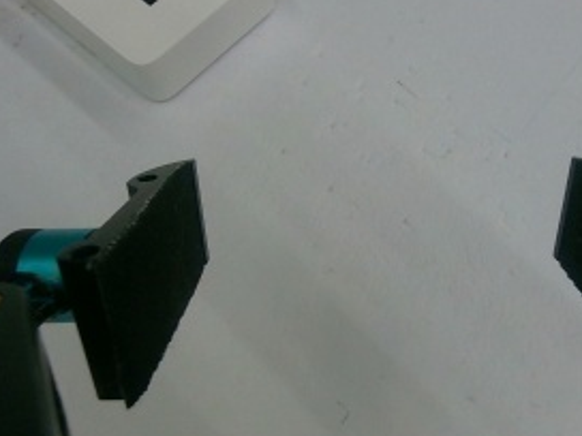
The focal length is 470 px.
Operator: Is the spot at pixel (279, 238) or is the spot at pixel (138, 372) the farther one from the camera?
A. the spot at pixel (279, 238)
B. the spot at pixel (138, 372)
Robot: A
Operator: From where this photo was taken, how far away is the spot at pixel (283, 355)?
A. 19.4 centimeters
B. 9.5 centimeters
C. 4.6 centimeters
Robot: A
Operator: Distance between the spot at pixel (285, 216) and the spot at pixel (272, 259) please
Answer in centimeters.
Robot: 2.0 centimeters
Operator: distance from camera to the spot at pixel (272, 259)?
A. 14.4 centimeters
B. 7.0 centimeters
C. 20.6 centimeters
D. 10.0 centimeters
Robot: C
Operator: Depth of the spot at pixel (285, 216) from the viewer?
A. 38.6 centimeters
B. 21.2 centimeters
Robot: B
